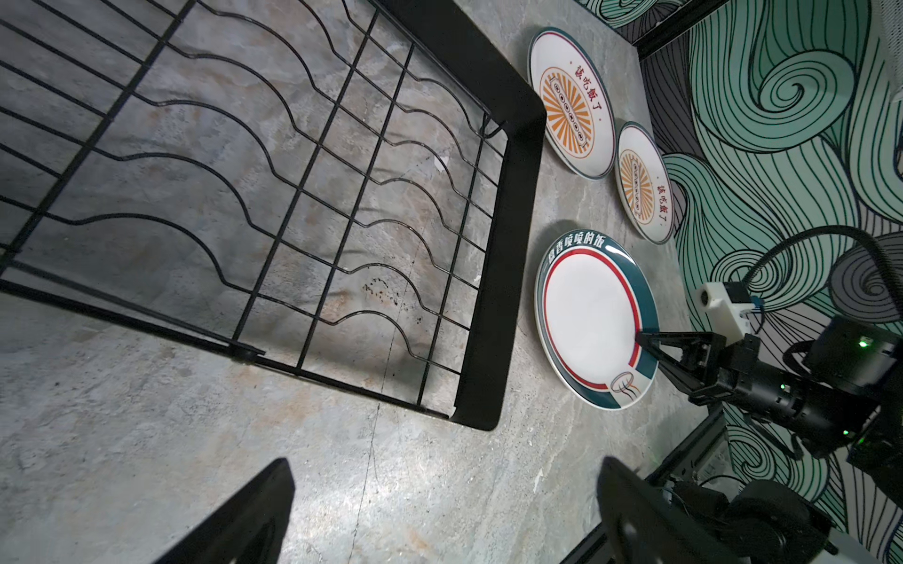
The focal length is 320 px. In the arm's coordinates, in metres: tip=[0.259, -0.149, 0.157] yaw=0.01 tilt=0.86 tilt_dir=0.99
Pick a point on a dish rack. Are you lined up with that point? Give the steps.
Dish rack: pixel (271, 169)
Spot straight below the gripper: (321, 411)
Gap right in the image ≈ -0.047 m
Gap up in the image ≈ 0.146 m
Image right, in the arm's axes = (cos(yaw), sin(yaw)) = (cos(0.01), sin(0.01)) = (1.000, 0.010)
Image up, in the arm's axes = (-sin(yaw), cos(yaw)) = (-0.010, 1.000)
Move = gap right * image right + gap up * image up = -0.047 * (1.000, 0.010) + 0.146 * (-0.010, 1.000) = (-0.048, 0.146) m
Goal = tip + move = (0.259, -0.149) + (-0.048, 0.146) = (0.211, -0.003) m
Length of the move = sqrt((-0.048)^2 + 0.146^2) = 0.154 m
Lined up (within 0.02 m)? 0.154 >= 0.02, so no
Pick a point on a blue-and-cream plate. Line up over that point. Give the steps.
Blue-and-cream plate: pixel (594, 294)
Spot straight below the gripper: (321, 411)
Gap right in the image ≈ 0.326 m
Gap up in the image ≈ 0.109 m
Image right, in the arm's axes = (cos(yaw), sin(yaw)) = (cos(0.01), sin(0.01)) = (1.000, 0.010)
Image up, in the arm's axes = (-sin(yaw), cos(yaw)) = (-0.010, 1.000)
Move = gap right * image right + gap up * image up = 0.326 * (1.000, 0.010) + 0.109 * (-0.010, 1.000) = (0.325, 0.112) m
Goal = tip + move = (0.259, -0.149) + (0.325, 0.112) = (0.584, -0.037) m
Length of the move = sqrt(0.325^2 + 0.112^2) = 0.344 m
Already lined up (within 0.02 m)? 0.344 >= 0.02, so no
